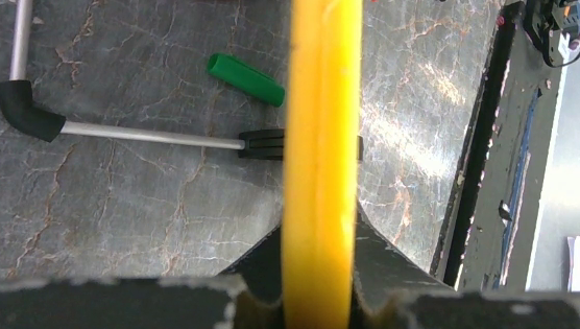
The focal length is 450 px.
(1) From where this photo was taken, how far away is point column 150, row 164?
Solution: 8.1 in
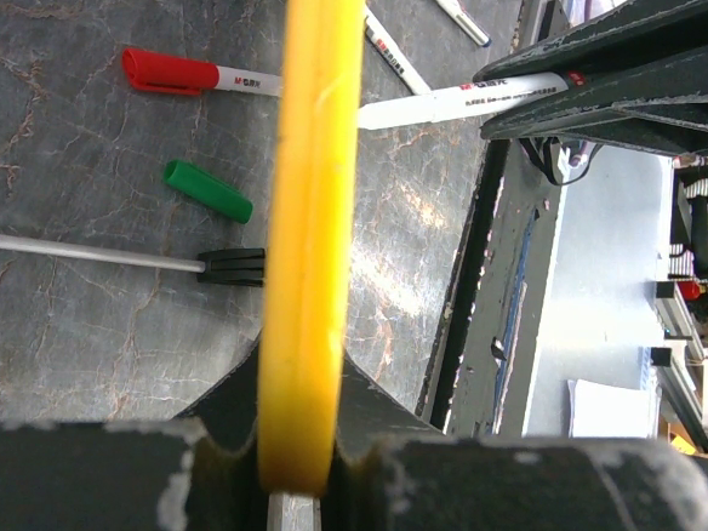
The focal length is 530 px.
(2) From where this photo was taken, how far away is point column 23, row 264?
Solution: 6.7 in
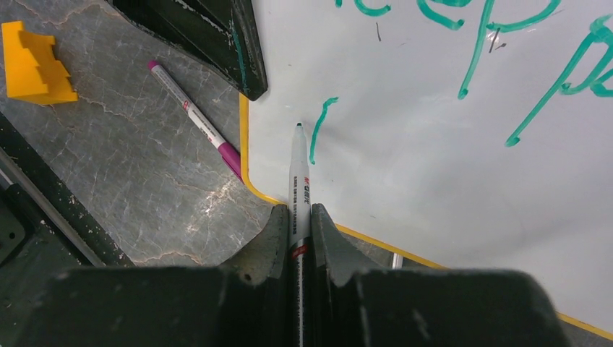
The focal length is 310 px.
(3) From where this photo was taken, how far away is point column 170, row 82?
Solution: 10.7 in
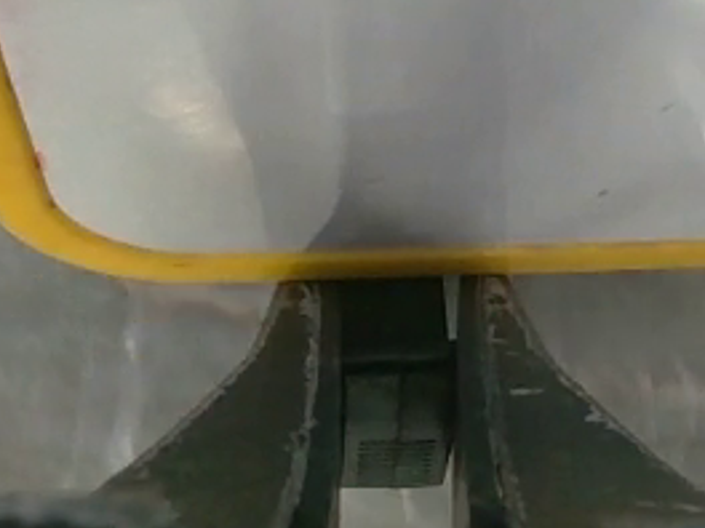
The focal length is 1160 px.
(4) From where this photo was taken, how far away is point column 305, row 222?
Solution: 4.8 in
